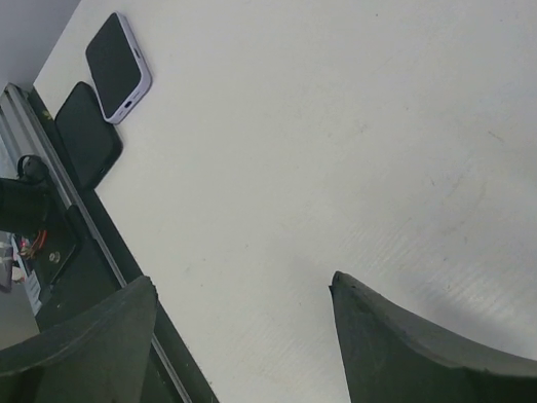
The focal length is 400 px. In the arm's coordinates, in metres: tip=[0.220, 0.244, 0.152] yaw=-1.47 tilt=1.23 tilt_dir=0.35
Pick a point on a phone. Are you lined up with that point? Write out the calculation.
Phone: at (115, 58)
Going straight down, the gripper lands at: (370, 308)
Gap right in the picture ~ -0.275 m
Gap up in the picture ~ 0.309 m
Picture right, in the arm's axes = (cos(yaw), sin(yaw)) = (cos(-1.47), sin(-1.47)) = (0.101, -0.995)
Picture up, in the arm's axes = (-sin(yaw), cos(yaw)) = (0.995, 0.101)
Move = gap right * picture right + gap up * picture up = -0.275 * (0.101, -0.995) + 0.309 * (0.995, 0.101) = (0.280, 0.305) m
Target = tip + move = (0.220, 0.244) + (0.280, 0.305) = (0.500, 0.549) m
Distance to move = sqrt(0.280**2 + 0.305**2) = 0.414 m
Lined up (within 0.02 m)? 0.414 >= 0.02, so no
